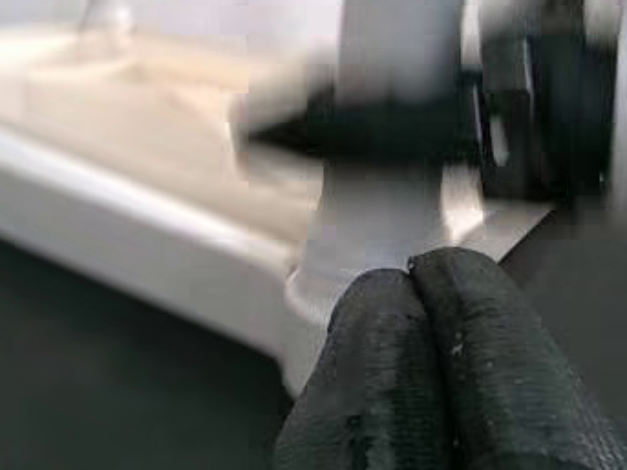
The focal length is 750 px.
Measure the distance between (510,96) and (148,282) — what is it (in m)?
0.17

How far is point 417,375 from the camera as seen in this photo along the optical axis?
6.9 cm

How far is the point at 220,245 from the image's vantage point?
0.29 meters

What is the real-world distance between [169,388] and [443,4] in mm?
156

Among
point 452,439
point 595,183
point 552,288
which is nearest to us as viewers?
point 452,439

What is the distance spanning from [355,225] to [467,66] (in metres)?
0.06

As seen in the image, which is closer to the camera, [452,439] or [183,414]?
[452,439]

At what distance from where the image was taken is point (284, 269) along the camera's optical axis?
0.28 m

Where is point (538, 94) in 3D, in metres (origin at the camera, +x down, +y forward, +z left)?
(-0.041, 0.211, -0.066)

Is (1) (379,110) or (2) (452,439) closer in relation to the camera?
(2) (452,439)

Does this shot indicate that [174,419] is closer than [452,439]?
No

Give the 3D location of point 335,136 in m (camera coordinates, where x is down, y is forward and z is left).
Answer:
(-0.031, 0.234, -0.007)

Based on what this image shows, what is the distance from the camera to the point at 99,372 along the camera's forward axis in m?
0.27

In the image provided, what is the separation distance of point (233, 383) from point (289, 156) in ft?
0.27

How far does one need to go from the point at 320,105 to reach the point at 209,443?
11.2 centimetres

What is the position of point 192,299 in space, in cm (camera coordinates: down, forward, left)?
(2.6, 30.3, 4.8)

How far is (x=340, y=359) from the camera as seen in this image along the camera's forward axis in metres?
0.07

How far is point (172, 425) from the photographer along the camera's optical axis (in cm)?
24.3

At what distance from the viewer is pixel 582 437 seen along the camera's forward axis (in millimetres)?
60

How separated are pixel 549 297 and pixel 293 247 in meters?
0.14

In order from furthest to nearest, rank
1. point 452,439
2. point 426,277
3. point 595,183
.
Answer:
point 595,183, point 426,277, point 452,439

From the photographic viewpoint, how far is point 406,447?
6.2cm

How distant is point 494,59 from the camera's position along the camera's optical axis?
0.22 m
